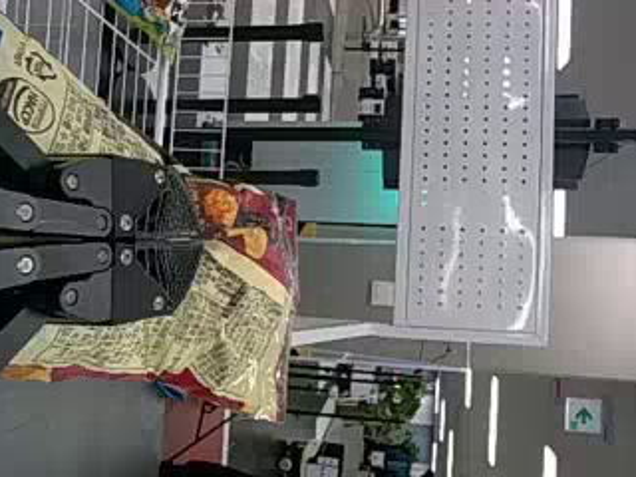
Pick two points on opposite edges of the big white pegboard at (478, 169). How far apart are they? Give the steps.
Actual span ≈ 19.4 cm
Opposite edges: (403, 167), (552, 172)
Span in pixels = √((552 - 403)² + (172 - 167)²) = 149 px
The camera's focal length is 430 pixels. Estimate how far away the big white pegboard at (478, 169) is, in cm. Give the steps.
Distance = focal length × actual span / span in pixels = 430 × 19.4 / 149 = 56.0 cm
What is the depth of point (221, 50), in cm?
285.1
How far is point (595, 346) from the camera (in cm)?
206.3
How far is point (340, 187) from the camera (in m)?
2.29
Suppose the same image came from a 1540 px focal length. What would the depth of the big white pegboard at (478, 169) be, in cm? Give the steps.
Distance = focal length × actual span / span in pixels = 1540 × 19.4 / 149 = 200.5 cm
